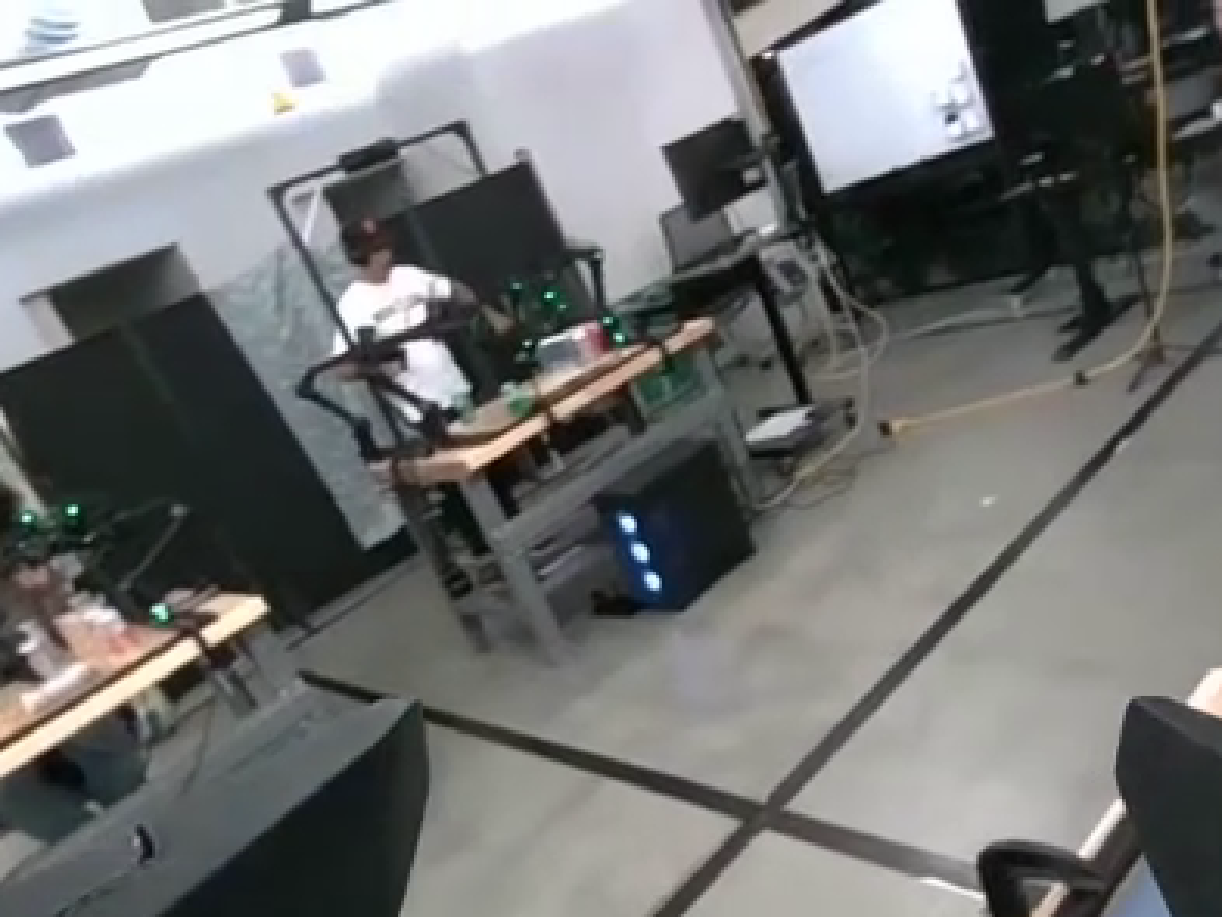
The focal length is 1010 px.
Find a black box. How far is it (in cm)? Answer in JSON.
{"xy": [676, 523], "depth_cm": 357.8}
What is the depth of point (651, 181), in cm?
542.1
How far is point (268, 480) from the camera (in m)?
4.781
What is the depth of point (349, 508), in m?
4.970
